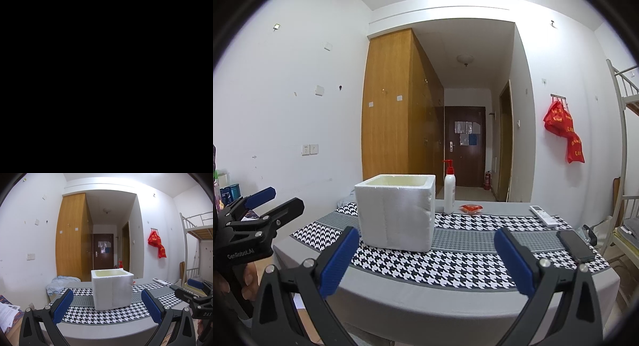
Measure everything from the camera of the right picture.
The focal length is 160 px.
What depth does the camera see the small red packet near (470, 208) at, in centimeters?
59.6 centimeters
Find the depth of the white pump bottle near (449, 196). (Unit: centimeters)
58.5 centimeters
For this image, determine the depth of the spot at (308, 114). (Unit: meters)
0.990 meters
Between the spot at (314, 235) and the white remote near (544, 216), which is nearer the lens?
the spot at (314, 235)
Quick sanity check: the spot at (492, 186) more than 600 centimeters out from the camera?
no
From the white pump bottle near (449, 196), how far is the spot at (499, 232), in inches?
19.2 inches
